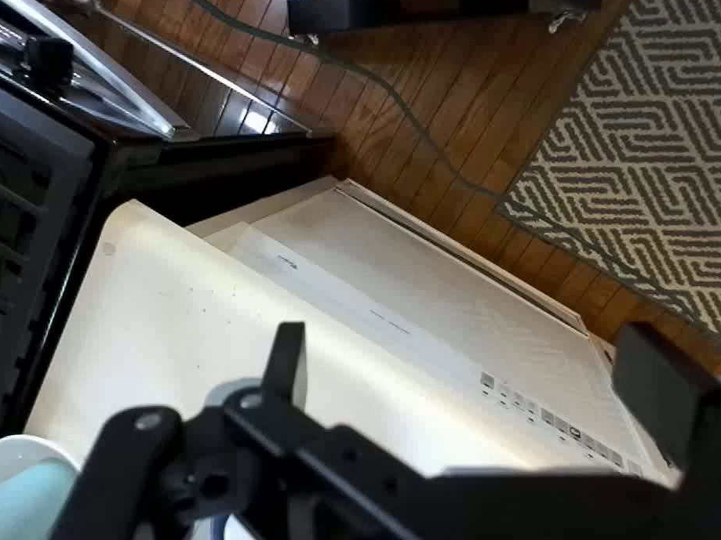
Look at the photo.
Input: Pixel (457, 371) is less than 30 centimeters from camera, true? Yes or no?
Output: No.
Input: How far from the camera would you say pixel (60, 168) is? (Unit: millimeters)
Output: 522 millimeters.
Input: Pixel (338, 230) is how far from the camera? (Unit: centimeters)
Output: 91.7 centimeters.
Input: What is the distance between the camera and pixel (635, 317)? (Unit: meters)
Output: 1.357 meters.
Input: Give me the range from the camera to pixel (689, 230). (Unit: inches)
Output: 50.5 inches.
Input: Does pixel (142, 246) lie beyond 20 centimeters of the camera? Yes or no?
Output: Yes.
